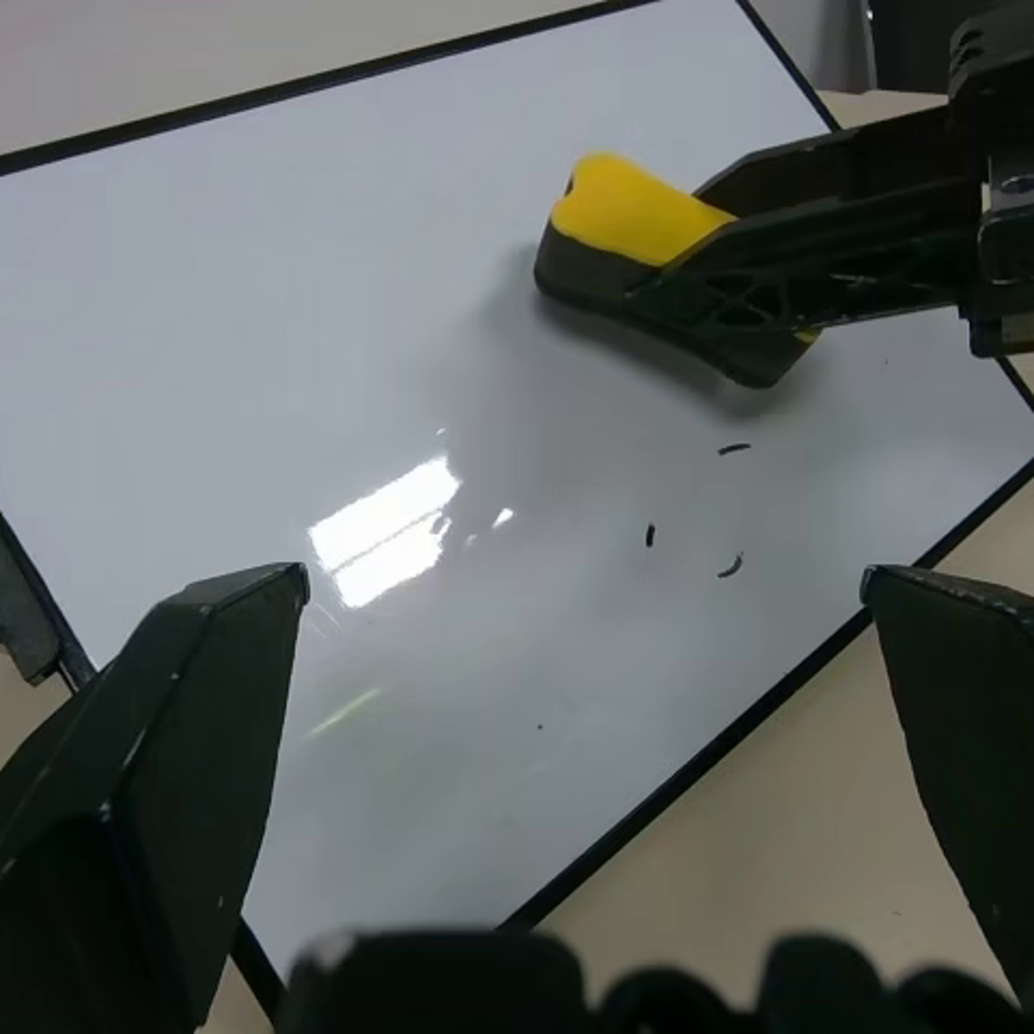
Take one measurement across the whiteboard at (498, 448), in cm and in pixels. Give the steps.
Physical size ≈ 19.0 cm
Opposite edges: (275, 103), (695, 753)
Apparent size = √((695 − 275)² + (753 − 103)²) = 774 px
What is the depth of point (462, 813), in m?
0.172
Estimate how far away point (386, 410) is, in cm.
19.5
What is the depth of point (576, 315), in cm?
22.2
